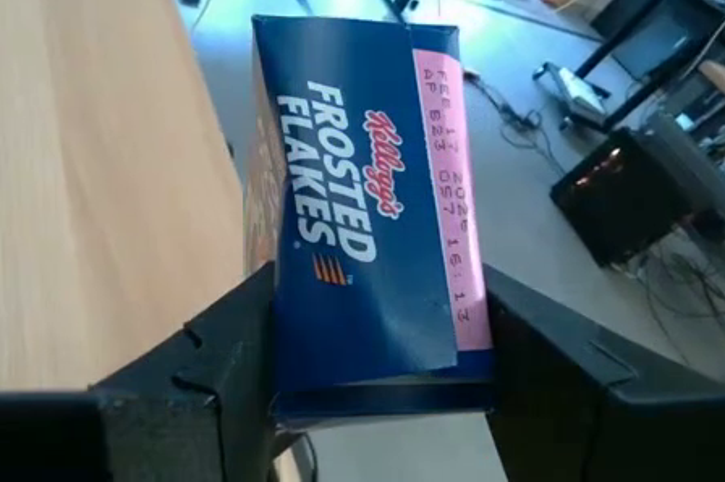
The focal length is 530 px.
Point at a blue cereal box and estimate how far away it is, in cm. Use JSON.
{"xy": [358, 201], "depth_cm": 8.5}
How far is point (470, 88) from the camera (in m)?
3.053
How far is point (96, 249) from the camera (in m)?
0.276
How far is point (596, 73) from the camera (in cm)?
396.3
